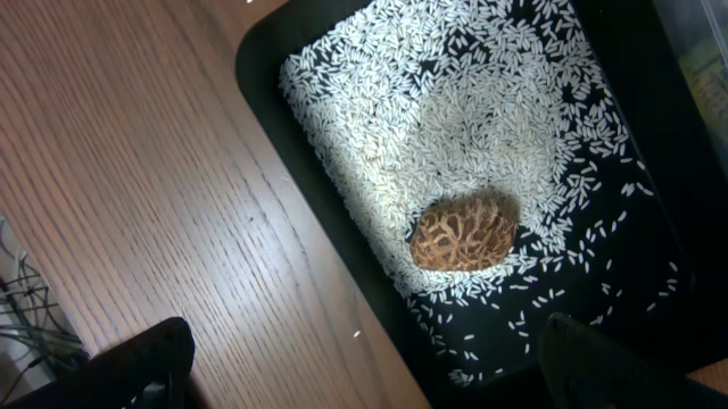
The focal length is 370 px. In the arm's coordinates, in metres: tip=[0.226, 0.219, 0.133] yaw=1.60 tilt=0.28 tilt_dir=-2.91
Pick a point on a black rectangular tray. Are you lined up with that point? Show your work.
Black rectangular tray: pixel (684, 339)
Going straight down, the gripper lands at: (378, 219)
Gap right in the image: about 0.187 m
Gap up in the image: about -0.067 m
Image right, in the arm's axes = (cos(yaw), sin(yaw)) = (cos(1.60), sin(1.60)) = (-0.029, 1.000)
Image up, in the arm's axes = (-sin(yaw), cos(yaw)) = (-1.000, -0.029)
Move = gap right * image right + gap up * image up = 0.187 * (-0.029, 1.000) + (-0.067) * (-1.000, -0.029) = (0.062, 0.189) m
Goal = tip + move = (0.226, 0.219) + (0.062, 0.189) = (0.288, 0.408) m
Length of the move = sqrt(0.062^2 + 0.189^2) = 0.199 m
Lined up (within 0.02 m)? 0.199 >= 0.02, so no
